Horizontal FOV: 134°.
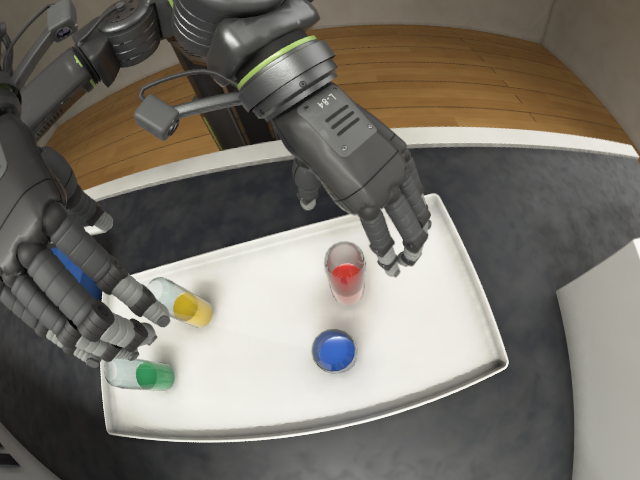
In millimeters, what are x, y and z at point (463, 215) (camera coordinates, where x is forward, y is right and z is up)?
(403, 233, 40)

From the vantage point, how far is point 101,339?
0.283 ft

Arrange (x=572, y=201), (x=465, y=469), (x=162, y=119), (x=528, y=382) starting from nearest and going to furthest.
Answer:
1. (x=162, y=119)
2. (x=465, y=469)
3. (x=528, y=382)
4. (x=572, y=201)

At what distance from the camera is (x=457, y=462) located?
24.1cm

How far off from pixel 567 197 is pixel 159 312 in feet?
2.133

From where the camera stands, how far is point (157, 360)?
1.148 ft

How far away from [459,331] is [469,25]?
418.0cm

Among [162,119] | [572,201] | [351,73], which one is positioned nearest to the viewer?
[162,119]

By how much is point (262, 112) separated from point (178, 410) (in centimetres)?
40.4

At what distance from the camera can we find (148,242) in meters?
0.463

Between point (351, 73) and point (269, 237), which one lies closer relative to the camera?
point (269, 237)

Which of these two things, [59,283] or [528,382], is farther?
[528,382]

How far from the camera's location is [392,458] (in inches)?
10.26

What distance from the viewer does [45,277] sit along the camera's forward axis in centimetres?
6.8

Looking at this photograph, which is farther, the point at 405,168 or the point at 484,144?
the point at 484,144

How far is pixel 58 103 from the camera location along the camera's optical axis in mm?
215

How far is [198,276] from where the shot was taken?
409 millimetres

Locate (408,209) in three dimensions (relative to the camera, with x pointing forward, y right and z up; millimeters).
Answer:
(166, 56, 19)

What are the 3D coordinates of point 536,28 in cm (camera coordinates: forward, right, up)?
(224.6, 318.2, 310.8)

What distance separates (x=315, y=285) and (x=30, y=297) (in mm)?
335

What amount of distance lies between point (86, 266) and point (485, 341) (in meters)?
0.411

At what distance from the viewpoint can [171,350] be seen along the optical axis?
14.02 inches

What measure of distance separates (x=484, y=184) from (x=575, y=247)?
217 mm
